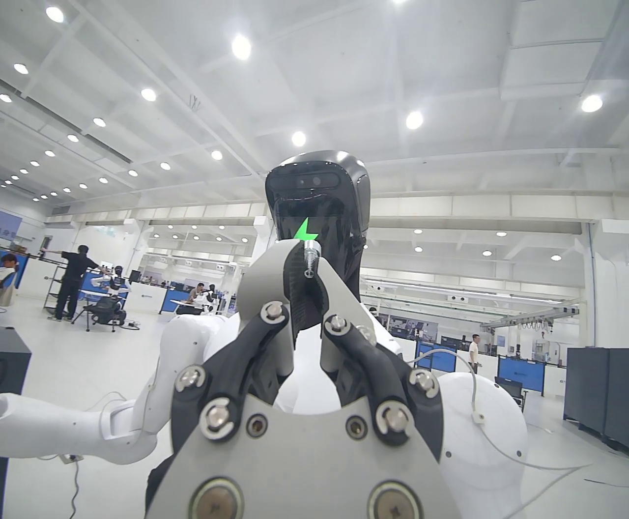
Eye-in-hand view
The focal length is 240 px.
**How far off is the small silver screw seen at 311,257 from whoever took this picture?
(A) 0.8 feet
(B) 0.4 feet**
(B)

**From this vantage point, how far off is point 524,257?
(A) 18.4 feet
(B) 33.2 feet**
(A)

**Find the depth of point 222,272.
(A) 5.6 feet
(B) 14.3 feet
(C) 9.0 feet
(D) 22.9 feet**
(D)

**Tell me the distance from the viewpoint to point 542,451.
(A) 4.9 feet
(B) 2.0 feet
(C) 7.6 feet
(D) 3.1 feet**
(C)

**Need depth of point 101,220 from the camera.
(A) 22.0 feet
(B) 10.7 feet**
(A)

